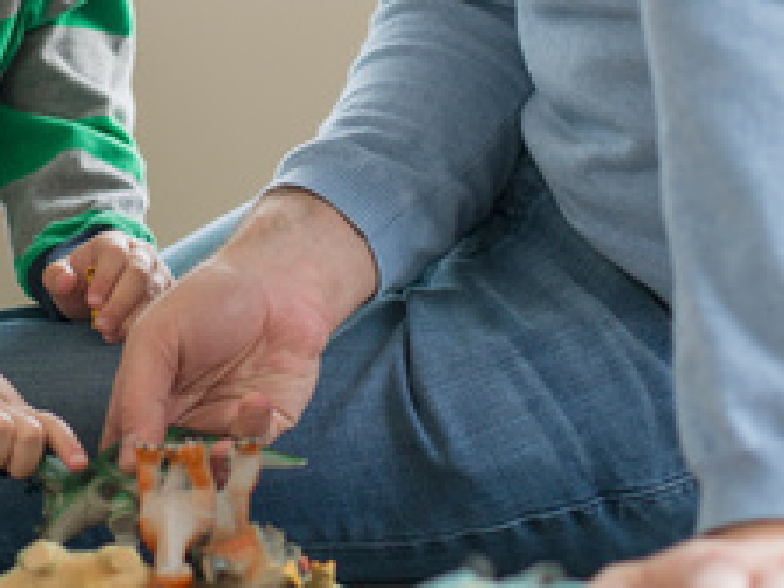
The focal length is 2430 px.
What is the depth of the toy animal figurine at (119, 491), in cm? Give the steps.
Opposite edges: (43, 512), (304, 460)
Actual size ≈ 12.4 cm
Apparent size = sqrt((304 - 43)^2 + (512 - 460)^2) = 266 px
Distance from the camera = focal length * actual size / apparent size = 2430 * 12.4 / 266 = 113.3 cm
